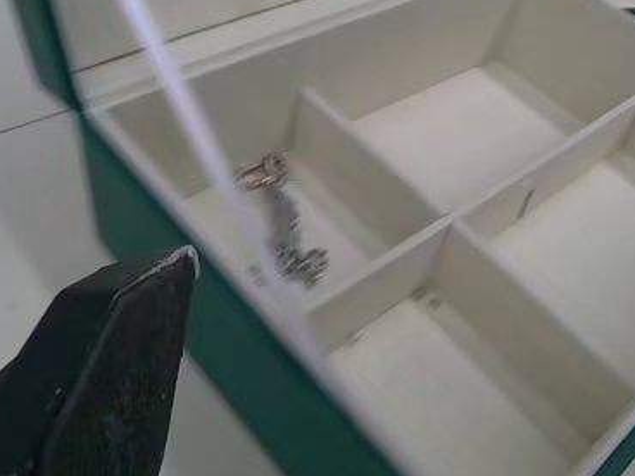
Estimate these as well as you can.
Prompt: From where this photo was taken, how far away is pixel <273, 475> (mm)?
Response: 202 millimeters.

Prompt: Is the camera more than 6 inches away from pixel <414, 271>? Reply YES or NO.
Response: YES.

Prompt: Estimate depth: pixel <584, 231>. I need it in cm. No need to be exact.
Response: 27 centimeters.

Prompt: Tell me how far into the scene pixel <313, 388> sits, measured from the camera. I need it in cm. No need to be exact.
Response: 16 centimeters.

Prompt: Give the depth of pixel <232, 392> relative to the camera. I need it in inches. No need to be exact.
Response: 8 inches.

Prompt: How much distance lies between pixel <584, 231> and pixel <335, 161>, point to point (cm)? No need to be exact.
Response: 11 centimeters.

